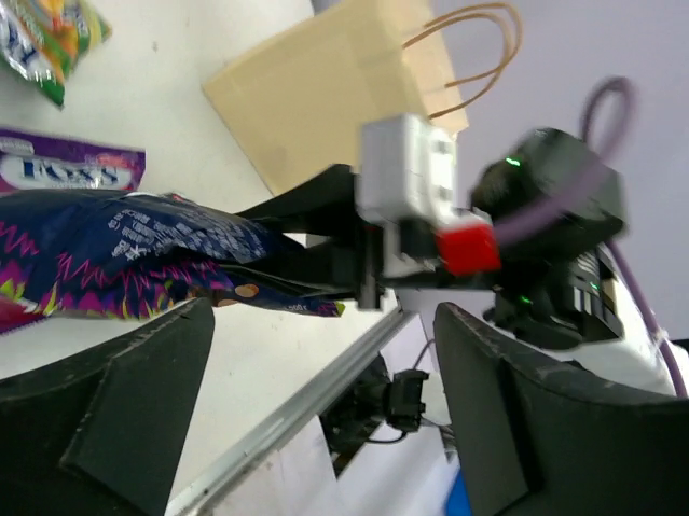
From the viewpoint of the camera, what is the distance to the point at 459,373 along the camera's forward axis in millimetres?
120

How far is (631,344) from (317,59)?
39.8 cm

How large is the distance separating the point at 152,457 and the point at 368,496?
0.706 metres

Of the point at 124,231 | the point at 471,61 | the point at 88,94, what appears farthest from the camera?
the point at 471,61

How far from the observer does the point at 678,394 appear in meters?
0.367

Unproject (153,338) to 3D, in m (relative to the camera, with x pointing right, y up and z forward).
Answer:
(-0.048, -0.020, 0.104)

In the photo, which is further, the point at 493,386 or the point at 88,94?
the point at 88,94

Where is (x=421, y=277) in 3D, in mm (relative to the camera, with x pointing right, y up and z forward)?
(46, -12, 258)

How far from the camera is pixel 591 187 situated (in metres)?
0.212

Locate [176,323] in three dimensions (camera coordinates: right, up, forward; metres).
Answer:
(-0.048, -0.019, 0.118)

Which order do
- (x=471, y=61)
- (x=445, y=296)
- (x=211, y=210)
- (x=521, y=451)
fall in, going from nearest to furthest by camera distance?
(x=521, y=451) → (x=211, y=210) → (x=471, y=61) → (x=445, y=296)

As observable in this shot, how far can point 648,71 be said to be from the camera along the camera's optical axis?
629 mm

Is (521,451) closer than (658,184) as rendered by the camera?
Yes

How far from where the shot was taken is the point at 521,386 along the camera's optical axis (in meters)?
0.080

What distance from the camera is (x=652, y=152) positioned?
2.131 ft

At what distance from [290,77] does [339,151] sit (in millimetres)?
103

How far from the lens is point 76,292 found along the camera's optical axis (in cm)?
18.8

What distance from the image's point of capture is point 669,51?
2.010 ft

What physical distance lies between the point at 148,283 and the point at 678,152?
29.59 inches

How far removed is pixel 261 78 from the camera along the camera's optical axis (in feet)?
1.656

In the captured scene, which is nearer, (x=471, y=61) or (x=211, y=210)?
(x=211, y=210)

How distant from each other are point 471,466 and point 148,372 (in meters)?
0.085

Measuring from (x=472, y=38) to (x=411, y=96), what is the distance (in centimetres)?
38.8
